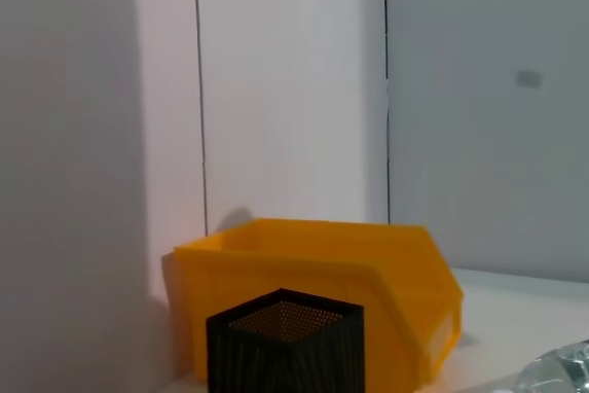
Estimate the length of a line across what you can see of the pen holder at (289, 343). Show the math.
Actual size ≈ 9.7 cm
Edges: (207, 341), (364, 341)
Size in the image = 364 − 207 = 157 px
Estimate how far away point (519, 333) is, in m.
0.639
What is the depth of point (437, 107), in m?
0.887
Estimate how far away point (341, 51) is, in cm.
80.0
